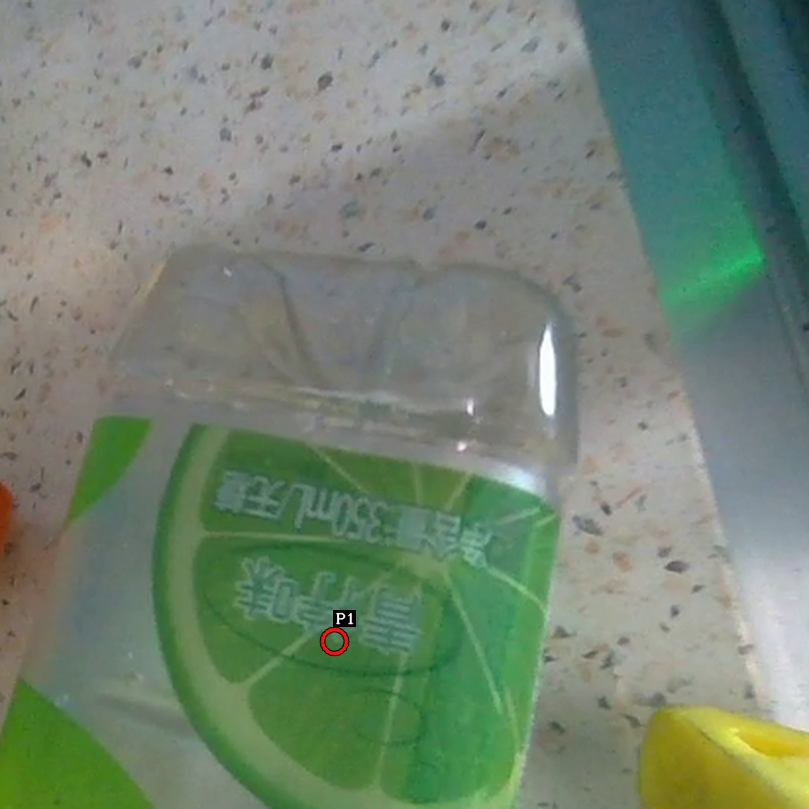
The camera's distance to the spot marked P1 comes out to 7cm.
